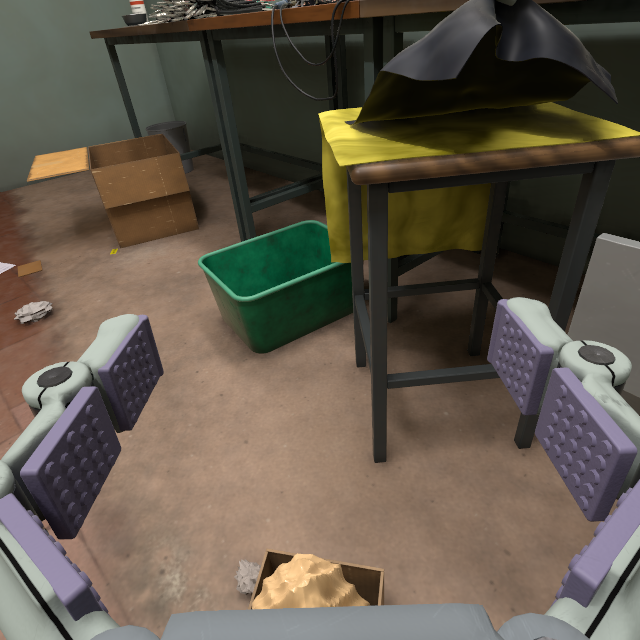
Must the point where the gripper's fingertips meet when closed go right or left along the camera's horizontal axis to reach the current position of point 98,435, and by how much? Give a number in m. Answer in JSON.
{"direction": "left", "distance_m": 0.054}

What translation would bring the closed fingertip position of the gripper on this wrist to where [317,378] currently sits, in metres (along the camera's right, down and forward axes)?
(-0.007, 0.142, 0.958)

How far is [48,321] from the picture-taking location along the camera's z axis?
1.426m

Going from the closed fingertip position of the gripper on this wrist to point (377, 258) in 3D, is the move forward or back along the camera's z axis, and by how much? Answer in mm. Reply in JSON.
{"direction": "forward", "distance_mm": 475}

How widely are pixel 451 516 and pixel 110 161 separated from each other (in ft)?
6.833

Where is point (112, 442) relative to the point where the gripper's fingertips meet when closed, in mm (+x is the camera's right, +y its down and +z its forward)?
(-54, 26, -28)

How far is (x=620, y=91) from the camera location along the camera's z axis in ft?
3.659

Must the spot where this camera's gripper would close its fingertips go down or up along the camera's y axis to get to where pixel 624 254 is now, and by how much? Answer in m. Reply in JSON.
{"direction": "up", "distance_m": 0.081}

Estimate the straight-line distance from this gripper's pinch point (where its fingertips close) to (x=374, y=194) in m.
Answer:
0.459

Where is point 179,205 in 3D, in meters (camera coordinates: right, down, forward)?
(-0.600, -0.489, 1.870)

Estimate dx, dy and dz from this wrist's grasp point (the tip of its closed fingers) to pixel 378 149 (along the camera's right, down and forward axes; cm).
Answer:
(7.6, -22.8, 43.3)

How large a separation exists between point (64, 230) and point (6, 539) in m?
2.370

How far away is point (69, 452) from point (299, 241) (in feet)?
4.461

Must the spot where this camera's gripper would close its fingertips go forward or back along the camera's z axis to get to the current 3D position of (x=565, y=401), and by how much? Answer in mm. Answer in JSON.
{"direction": "back", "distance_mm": 41}

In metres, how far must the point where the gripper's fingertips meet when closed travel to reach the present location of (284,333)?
1.053

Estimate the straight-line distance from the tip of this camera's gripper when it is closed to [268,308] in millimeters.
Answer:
977

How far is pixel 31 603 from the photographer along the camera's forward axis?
0.215 feet

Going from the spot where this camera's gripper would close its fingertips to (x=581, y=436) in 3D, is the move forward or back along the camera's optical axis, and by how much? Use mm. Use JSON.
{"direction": "back", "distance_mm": 47}

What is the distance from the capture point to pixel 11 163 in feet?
8.812

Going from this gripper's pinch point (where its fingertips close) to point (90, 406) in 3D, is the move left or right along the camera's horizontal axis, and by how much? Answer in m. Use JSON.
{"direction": "left", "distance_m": 0.054}
